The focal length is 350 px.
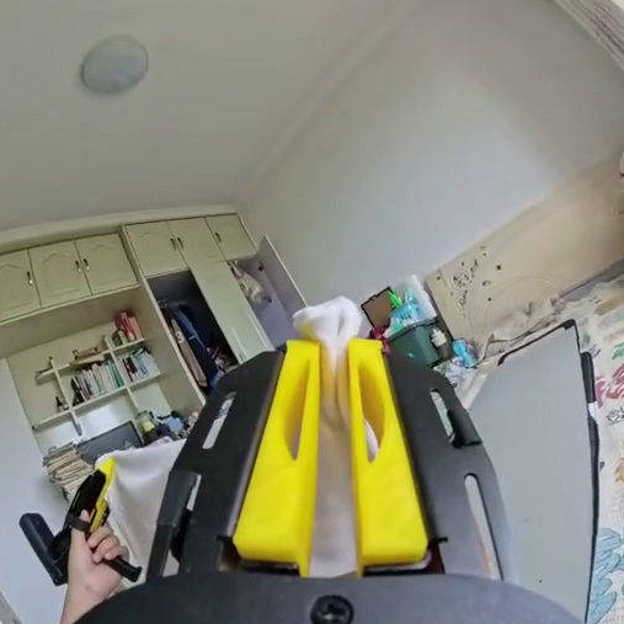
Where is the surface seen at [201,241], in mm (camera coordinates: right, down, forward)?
(-1960, -1262, 5975)

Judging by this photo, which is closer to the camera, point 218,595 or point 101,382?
point 218,595

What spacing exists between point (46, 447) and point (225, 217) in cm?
506.5

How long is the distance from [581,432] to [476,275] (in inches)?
129.90

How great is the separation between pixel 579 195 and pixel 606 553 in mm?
3703

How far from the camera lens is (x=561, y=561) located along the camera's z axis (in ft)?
1.836

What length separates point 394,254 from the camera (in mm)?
4618

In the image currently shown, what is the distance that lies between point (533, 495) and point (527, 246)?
340.4 cm

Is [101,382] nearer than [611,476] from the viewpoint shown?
No

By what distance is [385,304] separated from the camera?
16.012 feet

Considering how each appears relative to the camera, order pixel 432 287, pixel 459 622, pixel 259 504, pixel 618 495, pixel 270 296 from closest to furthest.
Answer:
pixel 459 622 < pixel 259 504 < pixel 618 495 < pixel 432 287 < pixel 270 296

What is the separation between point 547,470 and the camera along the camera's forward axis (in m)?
0.941

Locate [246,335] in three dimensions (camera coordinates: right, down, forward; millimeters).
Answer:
(-1096, 379, 5765)

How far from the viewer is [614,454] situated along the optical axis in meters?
0.777

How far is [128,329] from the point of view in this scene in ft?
18.005

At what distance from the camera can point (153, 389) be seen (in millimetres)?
5397

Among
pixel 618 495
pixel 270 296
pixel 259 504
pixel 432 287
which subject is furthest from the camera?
pixel 270 296

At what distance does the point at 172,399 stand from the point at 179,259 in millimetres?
2299

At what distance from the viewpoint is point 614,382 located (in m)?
1.189

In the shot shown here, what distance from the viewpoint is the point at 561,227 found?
314.2cm

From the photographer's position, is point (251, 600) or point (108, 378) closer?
point (251, 600)

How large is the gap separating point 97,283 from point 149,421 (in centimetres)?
224.0

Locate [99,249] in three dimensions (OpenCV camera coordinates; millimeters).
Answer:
(-3352, -1050, 4907)
